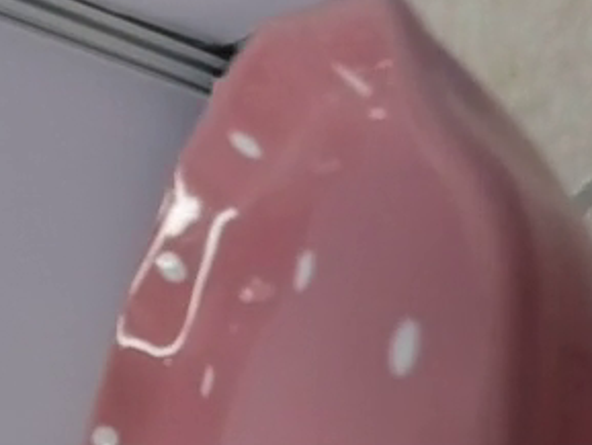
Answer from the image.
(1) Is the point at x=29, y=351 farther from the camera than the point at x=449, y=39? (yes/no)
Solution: yes
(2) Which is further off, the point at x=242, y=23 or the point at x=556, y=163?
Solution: the point at x=242, y=23
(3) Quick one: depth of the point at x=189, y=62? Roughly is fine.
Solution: 93 centimeters
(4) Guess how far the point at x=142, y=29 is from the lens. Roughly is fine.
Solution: 90 centimeters
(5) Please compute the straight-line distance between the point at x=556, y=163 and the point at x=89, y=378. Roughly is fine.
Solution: 48 centimeters
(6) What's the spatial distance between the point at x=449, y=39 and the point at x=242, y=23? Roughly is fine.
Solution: 30 centimeters
